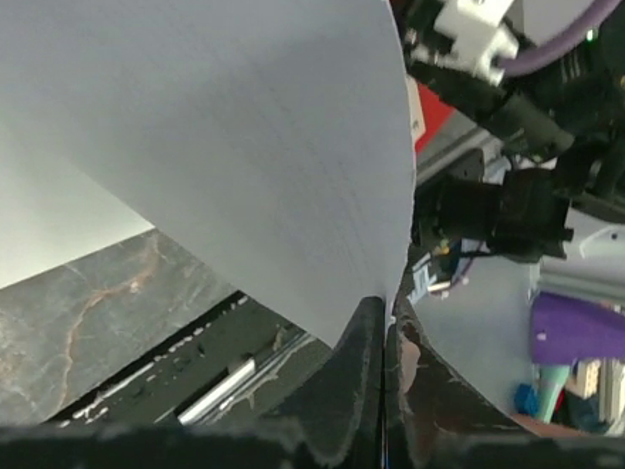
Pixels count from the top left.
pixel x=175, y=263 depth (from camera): 39.4 centimeters
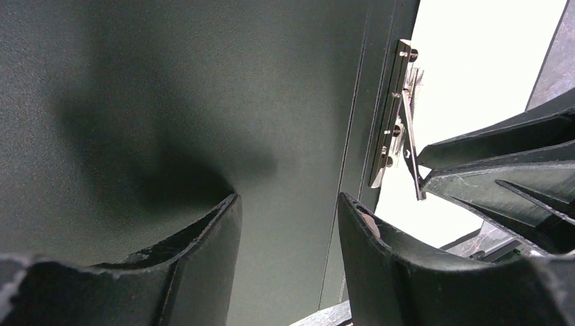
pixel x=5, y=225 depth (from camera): 10.4 centimeters
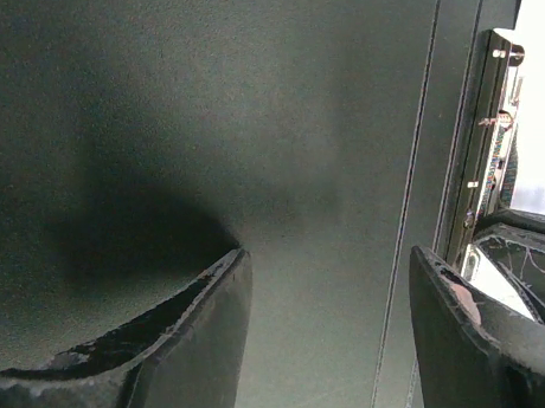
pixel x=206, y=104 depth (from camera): 13.1 centimeters
